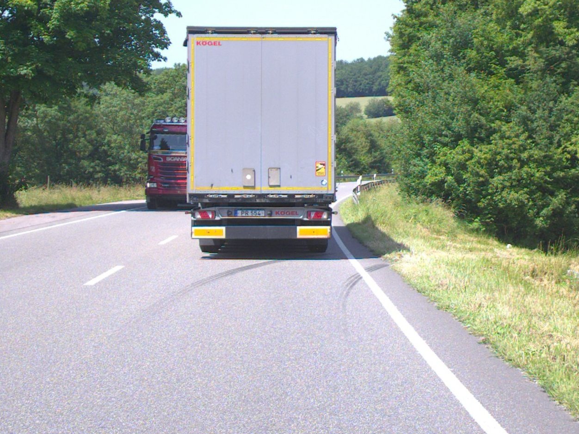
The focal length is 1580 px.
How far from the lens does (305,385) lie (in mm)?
11176

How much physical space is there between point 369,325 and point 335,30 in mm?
11384

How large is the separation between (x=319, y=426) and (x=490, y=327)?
571cm

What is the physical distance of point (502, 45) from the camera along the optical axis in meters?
54.7

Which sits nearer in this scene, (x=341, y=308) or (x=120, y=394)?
(x=120, y=394)

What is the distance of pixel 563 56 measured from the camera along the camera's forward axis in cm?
5342

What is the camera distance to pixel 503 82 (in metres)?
54.6

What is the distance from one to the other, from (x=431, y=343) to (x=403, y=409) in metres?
3.86

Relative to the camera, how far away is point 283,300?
1837cm

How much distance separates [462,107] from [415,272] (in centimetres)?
3106

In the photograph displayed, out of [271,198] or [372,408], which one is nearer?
[372,408]

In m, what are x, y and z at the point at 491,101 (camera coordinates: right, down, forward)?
(6.76, -3.82, 52.97)

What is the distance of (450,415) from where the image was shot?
32.1ft

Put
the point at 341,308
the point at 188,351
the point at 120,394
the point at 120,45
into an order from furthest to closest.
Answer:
the point at 120,45
the point at 341,308
the point at 188,351
the point at 120,394

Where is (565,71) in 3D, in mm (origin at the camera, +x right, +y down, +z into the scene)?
(9270, -4869, 53127)

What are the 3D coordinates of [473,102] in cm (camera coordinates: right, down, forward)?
(613, -378, 5266)

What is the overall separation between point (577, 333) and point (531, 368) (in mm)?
2283

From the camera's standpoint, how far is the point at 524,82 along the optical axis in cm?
5352

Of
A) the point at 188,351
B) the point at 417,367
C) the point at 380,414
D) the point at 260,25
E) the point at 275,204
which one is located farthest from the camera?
the point at 275,204

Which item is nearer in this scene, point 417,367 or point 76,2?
point 417,367

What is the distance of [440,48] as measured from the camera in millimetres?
57485

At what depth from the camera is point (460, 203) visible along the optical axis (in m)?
54.1

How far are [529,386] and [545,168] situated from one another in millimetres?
41236
